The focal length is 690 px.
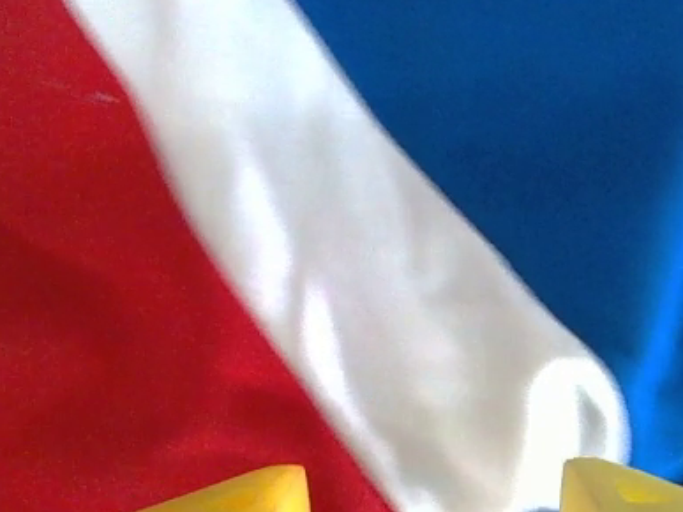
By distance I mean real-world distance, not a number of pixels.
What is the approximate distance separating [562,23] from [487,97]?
0.02m

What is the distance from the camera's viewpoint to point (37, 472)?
13.1 centimetres

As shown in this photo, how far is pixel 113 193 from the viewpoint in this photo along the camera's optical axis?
0.430ft

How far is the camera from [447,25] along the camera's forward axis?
0.14 m

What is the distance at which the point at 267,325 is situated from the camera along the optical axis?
0.396 feet

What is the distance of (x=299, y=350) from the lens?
0.389 ft

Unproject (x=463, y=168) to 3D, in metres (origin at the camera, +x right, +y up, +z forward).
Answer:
(0.024, 0.017, 0.131)

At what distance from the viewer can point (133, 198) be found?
0.13 m

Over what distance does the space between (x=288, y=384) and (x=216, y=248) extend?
0.03 metres

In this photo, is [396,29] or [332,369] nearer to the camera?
[332,369]

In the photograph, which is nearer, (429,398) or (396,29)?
(429,398)

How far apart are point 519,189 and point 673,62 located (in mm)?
44

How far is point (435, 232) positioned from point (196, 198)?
44 millimetres

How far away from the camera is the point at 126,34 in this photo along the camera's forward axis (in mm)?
136

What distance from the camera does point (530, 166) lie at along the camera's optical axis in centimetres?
13.1

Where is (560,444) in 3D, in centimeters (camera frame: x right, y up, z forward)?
(3.8, -3.3, 11.7)

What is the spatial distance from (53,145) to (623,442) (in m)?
0.12

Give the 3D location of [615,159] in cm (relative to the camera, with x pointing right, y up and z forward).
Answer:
(5.5, 1.9, 13.2)

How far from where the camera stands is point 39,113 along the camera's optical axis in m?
0.13

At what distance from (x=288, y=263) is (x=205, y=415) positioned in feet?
0.10
